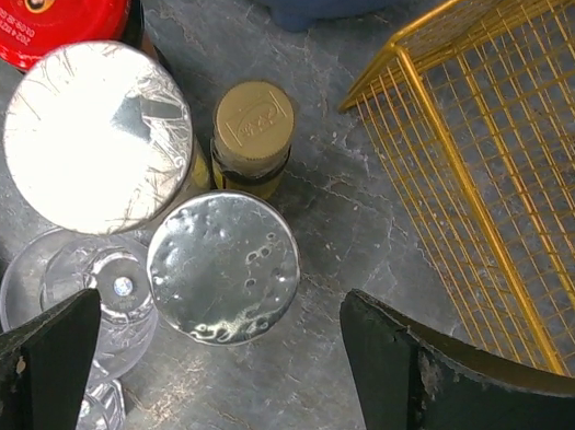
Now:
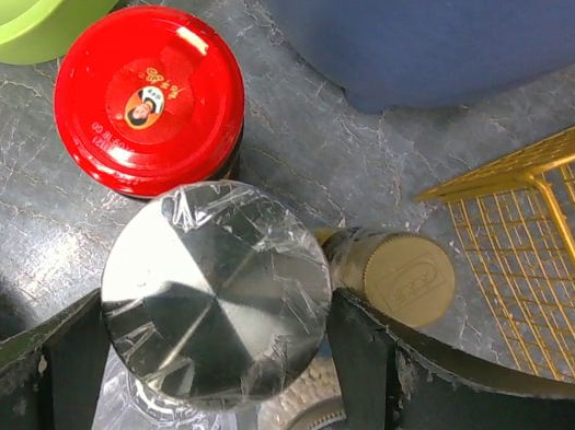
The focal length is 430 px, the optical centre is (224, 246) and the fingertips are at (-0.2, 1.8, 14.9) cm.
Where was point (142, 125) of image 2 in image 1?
[40, 9]
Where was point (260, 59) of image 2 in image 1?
out of view
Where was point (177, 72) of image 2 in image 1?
out of view
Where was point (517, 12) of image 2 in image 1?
out of view
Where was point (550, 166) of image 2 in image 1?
[404, 32]
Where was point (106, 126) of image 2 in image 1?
[9, 11]
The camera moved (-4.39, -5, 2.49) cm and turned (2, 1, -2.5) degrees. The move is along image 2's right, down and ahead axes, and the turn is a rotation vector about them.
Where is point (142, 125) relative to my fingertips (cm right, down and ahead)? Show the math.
Match in image 1: (40, 9)
Lens distortion: small
With the camera's turn undone = (40, 9) rotated by (-2, -1, 2.5) degrees = (45, 19)
Disparity in y = 19 - 125 = -106 px
Pixels from centre = 19 - 246 = -227 px
Depth = (focal length * move down - pixels from centre * move ahead) / disparity = (430 * (-5) - (-227) * 2.49) / (-106) = (-2150 - (-565.23)) / (-106) = -1584.77 / (-106) = 15.0 cm
Right of the camera = (x - centre x) * depth / focal length = (142 - 224) * 15.0 / 430 = -2.9 cm
Down from the camera = (y - centre y) * depth / focal length = (125 - 246) * 15.0 / 430 = -4.2 cm
From the fingertips = (right, down, depth) - fingertips = (-2.9, -4.2, 15.0) - (-0.2, 1.8, 14.9) = (-2.7, -6.0, 0.1) cm
Between the fingers? no
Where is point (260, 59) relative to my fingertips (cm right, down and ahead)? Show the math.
Match in image 1: out of view, so can't triangulate
Depth by eye ≈ 27.8 cm
Right of the camera = (x - centre x) * depth / focal length = (260 - 224) * 27.8 / 430 = 2.3 cm
Down from the camera = (y - centre y) * depth / focal length = (59 - 246) * 27.8 / 430 = -12.1 cm
From the fingertips = (right, down, depth) - fingertips = (2.3, -12.1, 27.8) - (-0.2, 1.8, 14.9) = (2.5, -13.9, 12.9) cm
Between the fingers? no
